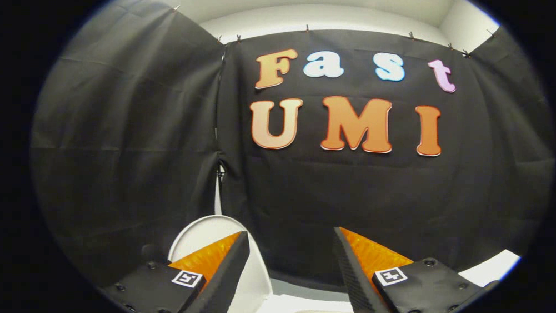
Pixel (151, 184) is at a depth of 0.772 metres.
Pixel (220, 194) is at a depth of 1.239 metres.
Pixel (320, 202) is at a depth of 0.945 metres.
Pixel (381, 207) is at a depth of 0.811 metres.
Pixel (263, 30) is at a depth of 1.088 metres.
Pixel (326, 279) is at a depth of 0.933 metres.
